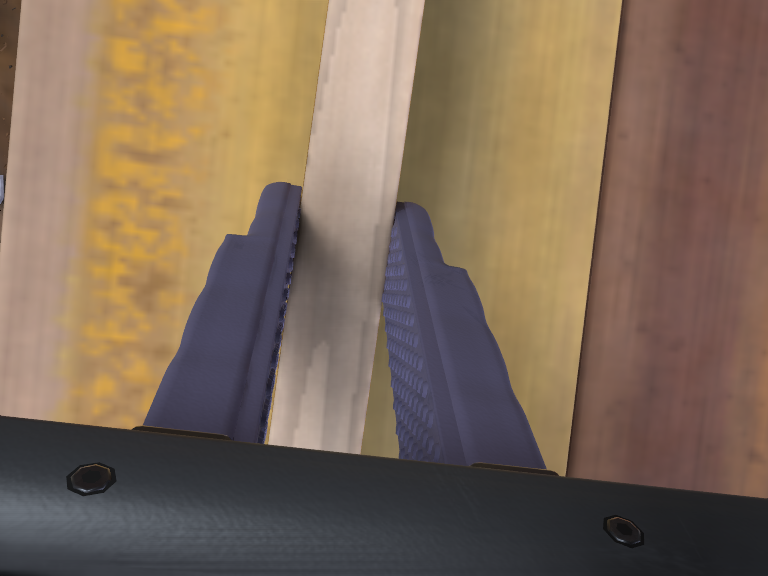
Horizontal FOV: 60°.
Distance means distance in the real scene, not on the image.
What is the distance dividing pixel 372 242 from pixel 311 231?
0.018 m

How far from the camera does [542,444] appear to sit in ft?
0.899

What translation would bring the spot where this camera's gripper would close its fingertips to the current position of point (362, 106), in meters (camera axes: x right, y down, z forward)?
(0.007, -0.033, -0.019)

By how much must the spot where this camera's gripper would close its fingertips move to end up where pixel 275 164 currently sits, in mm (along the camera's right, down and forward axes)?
(-28, -29, 48)

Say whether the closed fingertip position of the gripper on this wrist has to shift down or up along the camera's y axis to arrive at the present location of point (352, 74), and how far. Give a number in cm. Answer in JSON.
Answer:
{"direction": "up", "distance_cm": 4.2}

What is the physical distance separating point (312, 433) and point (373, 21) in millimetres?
118

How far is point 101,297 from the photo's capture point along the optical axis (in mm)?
250

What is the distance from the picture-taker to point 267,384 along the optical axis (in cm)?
11.1

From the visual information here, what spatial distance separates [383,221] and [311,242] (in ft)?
0.070

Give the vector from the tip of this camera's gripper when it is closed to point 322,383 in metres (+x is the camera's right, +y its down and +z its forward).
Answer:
(-0.005, 0.046, -0.016)

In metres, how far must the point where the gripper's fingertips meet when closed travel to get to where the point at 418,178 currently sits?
0.066

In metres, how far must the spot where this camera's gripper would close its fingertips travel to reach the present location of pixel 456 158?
0.078

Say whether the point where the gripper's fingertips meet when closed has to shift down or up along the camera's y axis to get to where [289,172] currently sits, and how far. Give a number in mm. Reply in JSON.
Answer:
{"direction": "up", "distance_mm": 26}

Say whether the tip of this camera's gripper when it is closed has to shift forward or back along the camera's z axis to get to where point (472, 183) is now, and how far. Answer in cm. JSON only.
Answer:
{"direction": "forward", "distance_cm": 5.8}

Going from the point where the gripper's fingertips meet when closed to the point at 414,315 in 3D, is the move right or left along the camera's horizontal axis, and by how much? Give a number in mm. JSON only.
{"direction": "right", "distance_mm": 19}

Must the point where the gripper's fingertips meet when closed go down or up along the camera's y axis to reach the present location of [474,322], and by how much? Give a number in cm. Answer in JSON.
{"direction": "down", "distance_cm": 2.5}

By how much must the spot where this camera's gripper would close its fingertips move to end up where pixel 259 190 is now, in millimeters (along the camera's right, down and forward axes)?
(-35, -19, 48)

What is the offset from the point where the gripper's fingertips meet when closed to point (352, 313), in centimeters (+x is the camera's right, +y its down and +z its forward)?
(0.4, 2.6, -1.6)

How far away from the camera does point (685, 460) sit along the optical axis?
282mm

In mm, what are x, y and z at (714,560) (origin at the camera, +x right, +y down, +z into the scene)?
(37, 31, 75)
